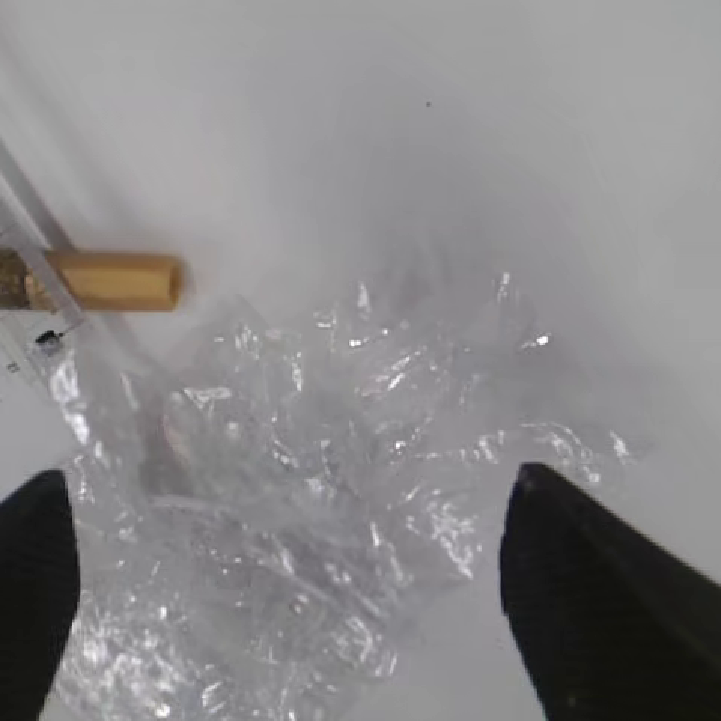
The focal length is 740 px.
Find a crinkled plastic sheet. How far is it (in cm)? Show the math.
Location: (277, 492)
Edge pixels: (280, 328), (373, 682)
Size in pixels = sqrt((373 - 280)^2 + (682 - 328)^2) = 366 px
Physical size: about 9.8 cm
Depth = focal length * physical size / size in pixels = 740 * 9.8 / 366 = 19.8 cm
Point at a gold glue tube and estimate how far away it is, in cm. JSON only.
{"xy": [106, 282], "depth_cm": 17.2}
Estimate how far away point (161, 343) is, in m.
0.185
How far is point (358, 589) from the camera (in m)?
0.193
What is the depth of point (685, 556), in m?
0.183
